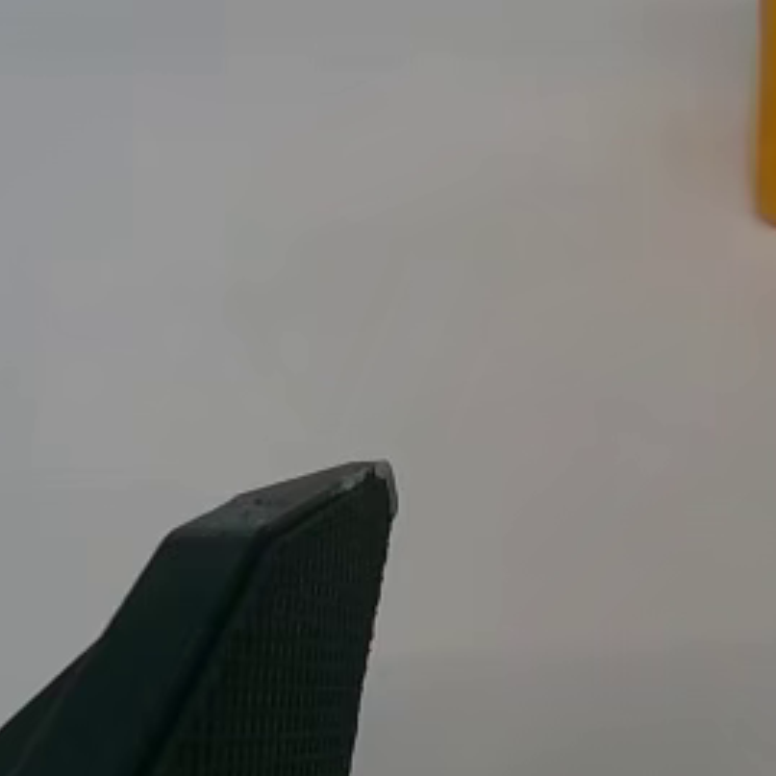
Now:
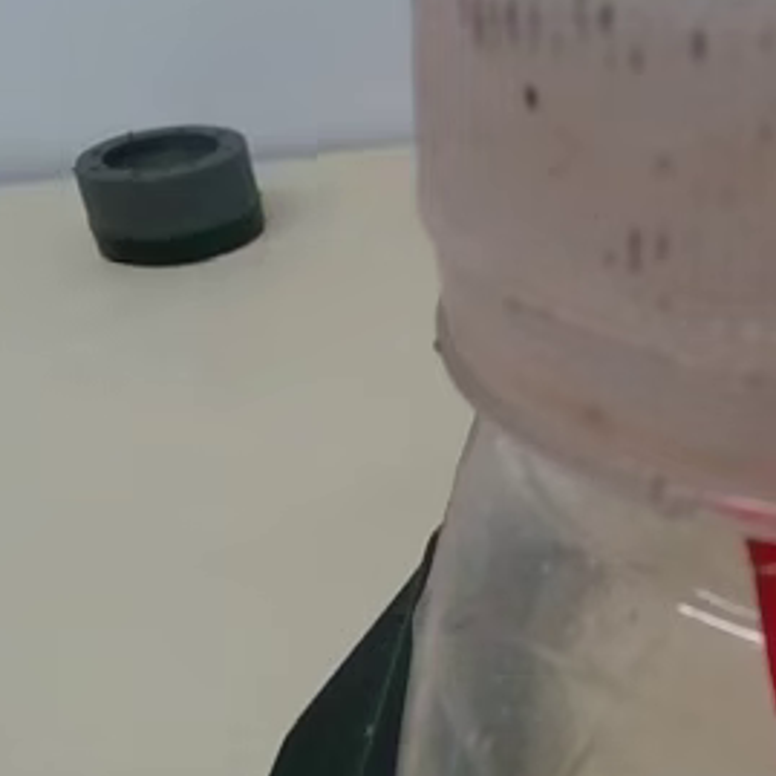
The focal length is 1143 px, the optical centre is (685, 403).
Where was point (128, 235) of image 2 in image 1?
out of view
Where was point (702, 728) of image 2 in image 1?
out of view
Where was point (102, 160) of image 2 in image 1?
out of view
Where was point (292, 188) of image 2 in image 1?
out of view
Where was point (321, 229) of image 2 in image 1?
out of view
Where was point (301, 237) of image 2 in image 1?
out of view
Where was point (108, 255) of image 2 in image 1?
out of view
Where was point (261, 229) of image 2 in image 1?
out of view
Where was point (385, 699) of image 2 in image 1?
on the gripper
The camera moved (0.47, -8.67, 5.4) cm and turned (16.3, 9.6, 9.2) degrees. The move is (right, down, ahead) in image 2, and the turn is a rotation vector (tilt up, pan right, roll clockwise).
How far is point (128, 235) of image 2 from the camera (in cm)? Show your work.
In image 1: out of view, so can't triangulate
Depth by eye: about 42.1 cm
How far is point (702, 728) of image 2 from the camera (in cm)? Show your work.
In image 1: out of view, so can't triangulate
Depth by eye: about 8.3 cm
